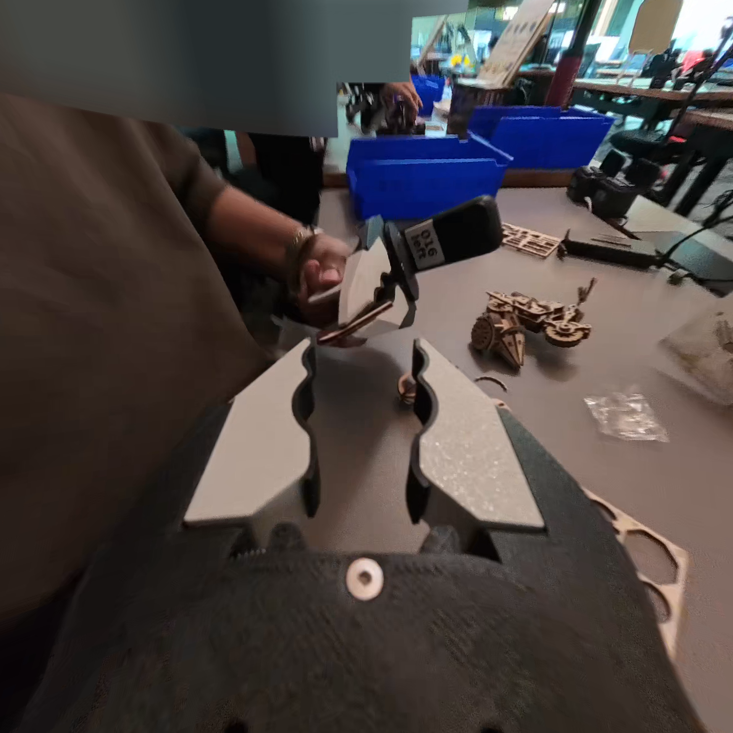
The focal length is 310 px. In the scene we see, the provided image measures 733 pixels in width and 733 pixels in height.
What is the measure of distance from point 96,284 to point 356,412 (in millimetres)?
214

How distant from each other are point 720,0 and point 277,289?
6796 mm

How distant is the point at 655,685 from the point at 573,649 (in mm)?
12

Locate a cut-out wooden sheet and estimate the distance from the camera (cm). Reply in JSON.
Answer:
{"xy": [650, 555], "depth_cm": 21.3}

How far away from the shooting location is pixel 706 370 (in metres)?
0.312

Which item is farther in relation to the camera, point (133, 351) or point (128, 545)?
point (133, 351)

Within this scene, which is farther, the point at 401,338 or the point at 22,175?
the point at 401,338

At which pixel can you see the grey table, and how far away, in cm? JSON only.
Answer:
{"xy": [515, 396], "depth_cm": 30.9}

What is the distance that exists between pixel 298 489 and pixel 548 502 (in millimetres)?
54

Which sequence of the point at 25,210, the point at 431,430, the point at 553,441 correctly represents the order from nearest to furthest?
the point at 431,430 < the point at 25,210 < the point at 553,441

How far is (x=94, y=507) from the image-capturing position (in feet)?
0.577

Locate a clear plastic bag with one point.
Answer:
(627,416)

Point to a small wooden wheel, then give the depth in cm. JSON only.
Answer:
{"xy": [406, 388], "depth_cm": 29.1}

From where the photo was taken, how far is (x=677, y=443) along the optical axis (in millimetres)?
275

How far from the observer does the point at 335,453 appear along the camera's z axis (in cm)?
26.4

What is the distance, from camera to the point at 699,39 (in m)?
4.048

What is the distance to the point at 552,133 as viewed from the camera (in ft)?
2.399

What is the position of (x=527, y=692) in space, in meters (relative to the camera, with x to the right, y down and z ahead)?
(0.020, 0.042, 0.039)

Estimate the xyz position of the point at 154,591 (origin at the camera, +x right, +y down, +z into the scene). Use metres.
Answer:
(-0.036, 0.038, 0.052)

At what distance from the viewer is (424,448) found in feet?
0.257

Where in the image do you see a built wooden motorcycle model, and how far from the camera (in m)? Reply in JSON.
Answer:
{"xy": [527, 321], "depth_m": 0.357}

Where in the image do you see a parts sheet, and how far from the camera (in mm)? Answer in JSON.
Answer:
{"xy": [529, 240], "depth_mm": 552}

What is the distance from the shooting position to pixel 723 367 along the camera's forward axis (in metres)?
0.303
